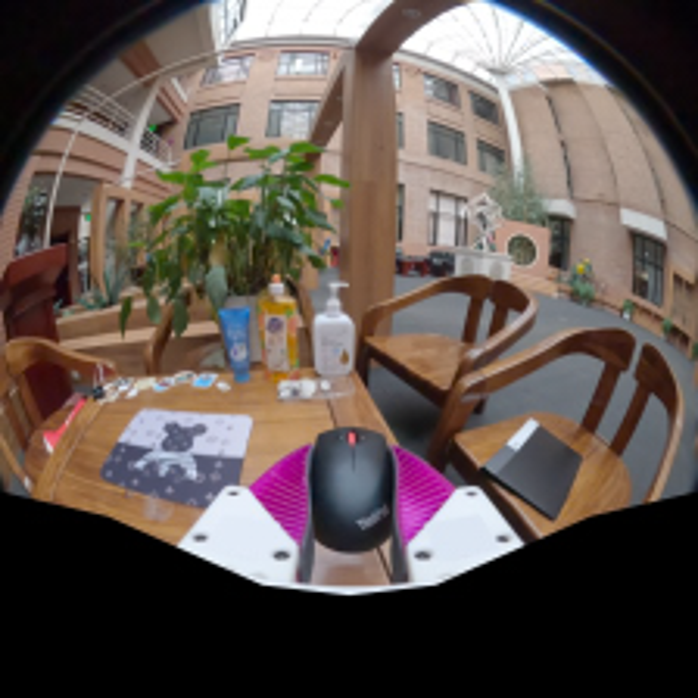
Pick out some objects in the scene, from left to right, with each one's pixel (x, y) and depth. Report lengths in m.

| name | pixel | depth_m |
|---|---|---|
| gray bear mouse pad | [179, 456] | 0.329 |
| blue tube | [235, 322] | 0.524 |
| yellow liquid bottle | [278, 316] | 0.524 |
| white pump bottle | [334, 334] | 0.567 |
| wooden chair | [431, 366] | 1.037 |
| black notebook | [534, 462] | 0.501 |

